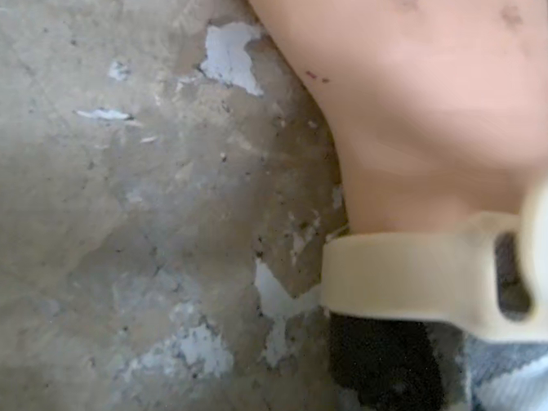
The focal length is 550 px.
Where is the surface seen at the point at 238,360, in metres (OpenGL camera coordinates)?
(-0.007, -0.032, -0.128)

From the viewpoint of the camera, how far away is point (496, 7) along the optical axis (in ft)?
0.369

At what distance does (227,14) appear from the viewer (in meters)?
0.131

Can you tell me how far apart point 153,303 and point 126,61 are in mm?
49

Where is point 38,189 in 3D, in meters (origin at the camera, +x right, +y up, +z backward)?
(-0.045, 0.004, -0.111)

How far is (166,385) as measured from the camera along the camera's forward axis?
12.0 centimetres

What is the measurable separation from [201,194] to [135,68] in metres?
0.029

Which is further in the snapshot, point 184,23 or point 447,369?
point 184,23

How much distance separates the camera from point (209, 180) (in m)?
0.127

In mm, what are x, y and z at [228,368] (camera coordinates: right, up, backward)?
(-10, -33, -127)

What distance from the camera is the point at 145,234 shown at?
120 millimetres

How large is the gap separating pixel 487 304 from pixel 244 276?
0.190 feet

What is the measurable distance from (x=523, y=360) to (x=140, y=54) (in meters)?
0.097

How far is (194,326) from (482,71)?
3.15 inches

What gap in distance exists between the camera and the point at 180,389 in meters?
0.121

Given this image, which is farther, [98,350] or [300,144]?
[300,144]

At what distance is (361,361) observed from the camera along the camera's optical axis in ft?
0.375

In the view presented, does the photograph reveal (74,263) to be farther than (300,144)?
No

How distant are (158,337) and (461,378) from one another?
6.1cm

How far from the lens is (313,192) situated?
0.455 ft

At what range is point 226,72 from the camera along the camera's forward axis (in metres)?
0.130
